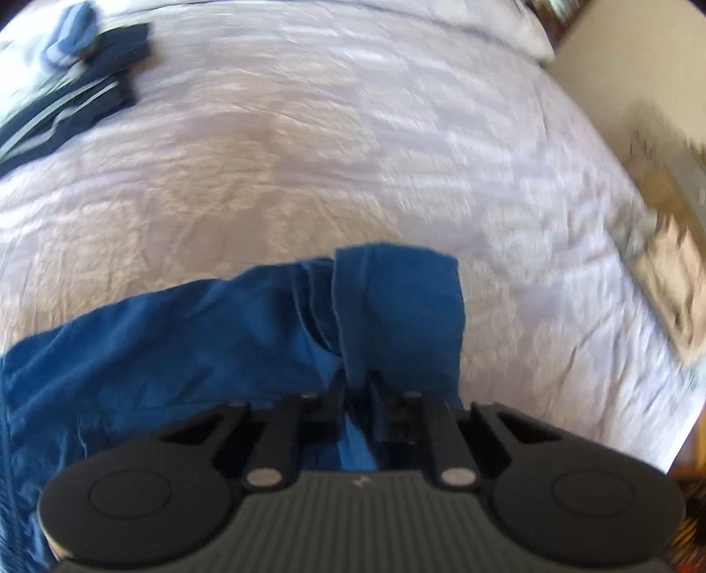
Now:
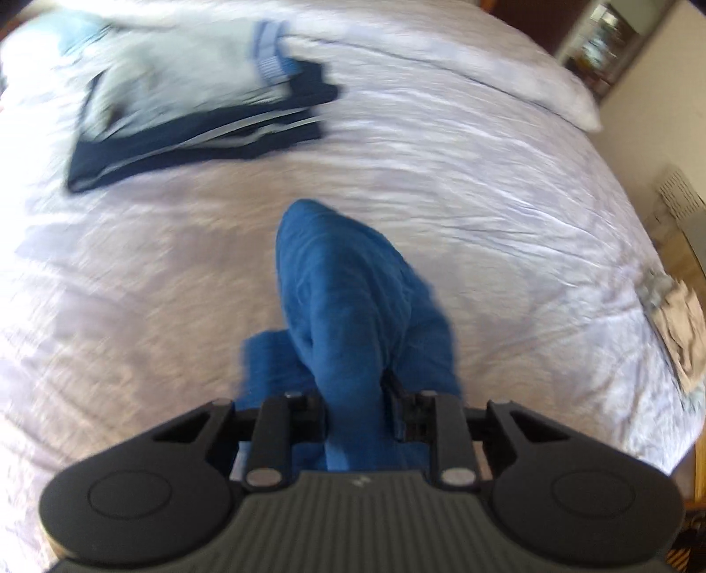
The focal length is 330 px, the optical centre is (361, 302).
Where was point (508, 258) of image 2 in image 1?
[374, 199]
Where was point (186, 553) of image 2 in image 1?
on the gripper
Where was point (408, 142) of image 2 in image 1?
[247, 79]
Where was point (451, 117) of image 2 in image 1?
[330, 45]
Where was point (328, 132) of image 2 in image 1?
[143, 95]
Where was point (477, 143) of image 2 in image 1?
[360, 66]
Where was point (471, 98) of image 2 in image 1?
[372, 26]
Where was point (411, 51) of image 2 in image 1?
out of view
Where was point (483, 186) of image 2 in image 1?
[352, 111]
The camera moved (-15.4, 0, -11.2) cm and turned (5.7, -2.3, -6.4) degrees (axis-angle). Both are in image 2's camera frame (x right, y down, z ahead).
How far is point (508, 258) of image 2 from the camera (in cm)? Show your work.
Match in image 1: (374, 199)
Lens distortion: too large to triangulate
Depth ≈ 37.7 cm
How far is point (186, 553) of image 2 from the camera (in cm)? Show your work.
Match in image 1: it moves with the camera, so can't triangulate
Depth ≈ 3.6 cm
